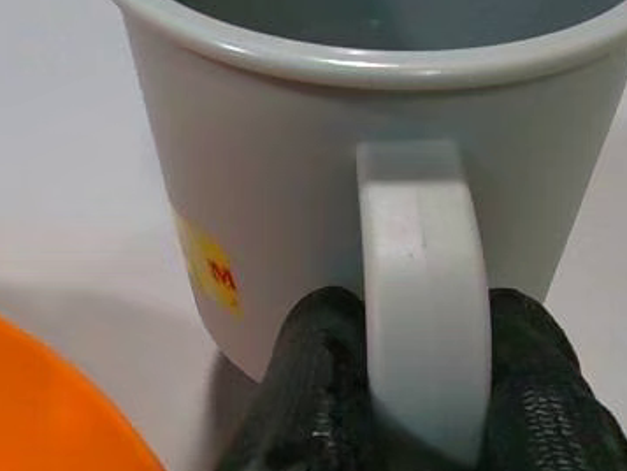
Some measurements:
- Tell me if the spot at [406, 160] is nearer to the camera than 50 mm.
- Nope
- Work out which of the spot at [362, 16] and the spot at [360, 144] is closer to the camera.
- The spot at [360, 144]
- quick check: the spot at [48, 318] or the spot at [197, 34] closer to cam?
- The spot at [197, 34]
